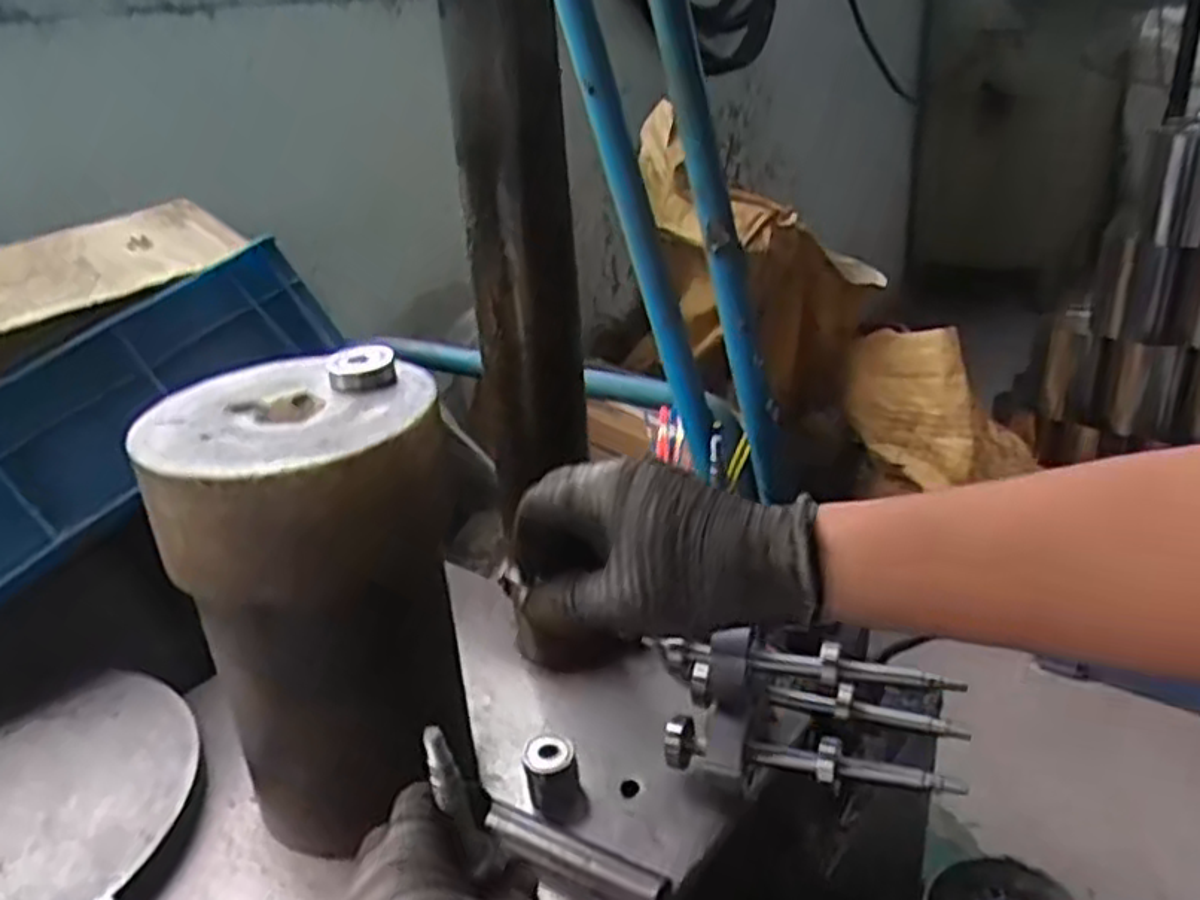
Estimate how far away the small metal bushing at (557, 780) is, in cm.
54.5
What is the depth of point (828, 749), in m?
0.515
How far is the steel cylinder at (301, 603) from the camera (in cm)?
50.9
